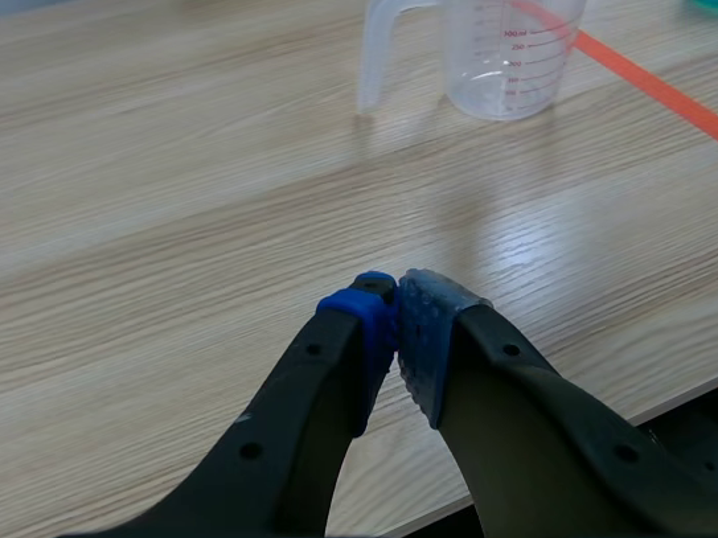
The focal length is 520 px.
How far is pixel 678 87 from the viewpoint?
348 millimetres

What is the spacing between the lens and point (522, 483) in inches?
3.13

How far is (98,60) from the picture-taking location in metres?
0.448

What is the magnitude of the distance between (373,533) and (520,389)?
0.445 feet

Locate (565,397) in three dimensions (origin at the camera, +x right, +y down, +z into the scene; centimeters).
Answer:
(3.0, 1.9, 7.5)

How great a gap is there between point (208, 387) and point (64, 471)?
0.215 ft

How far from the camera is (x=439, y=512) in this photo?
191mm

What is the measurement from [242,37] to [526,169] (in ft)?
0.937

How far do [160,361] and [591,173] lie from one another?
0.834 ft

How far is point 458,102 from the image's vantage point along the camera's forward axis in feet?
1.129

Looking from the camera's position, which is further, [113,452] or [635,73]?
[635,73]

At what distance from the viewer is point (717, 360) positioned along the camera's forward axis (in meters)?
0.219

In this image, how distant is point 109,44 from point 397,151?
31.5 centimetres

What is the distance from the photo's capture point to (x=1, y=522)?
200 millimetres

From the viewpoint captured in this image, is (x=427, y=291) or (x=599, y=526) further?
(x=427, y=291)

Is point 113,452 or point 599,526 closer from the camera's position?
point 599,526

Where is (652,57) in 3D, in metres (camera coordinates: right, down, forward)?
(0.212, -0.153, 0.375)

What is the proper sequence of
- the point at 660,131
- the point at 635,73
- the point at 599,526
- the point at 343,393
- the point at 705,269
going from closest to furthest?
the point at 599,526 < the point at 343,393 < the point at 705,269 < the point at 660,131 < the point at 635,73

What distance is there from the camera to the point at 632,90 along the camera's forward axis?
1.148ft

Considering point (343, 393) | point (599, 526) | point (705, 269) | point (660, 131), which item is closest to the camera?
point (599, 526)

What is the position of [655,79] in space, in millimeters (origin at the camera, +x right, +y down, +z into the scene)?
(203, -130, 356)

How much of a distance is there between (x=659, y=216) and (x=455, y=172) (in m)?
0.112

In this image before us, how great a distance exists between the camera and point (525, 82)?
0.306 metres
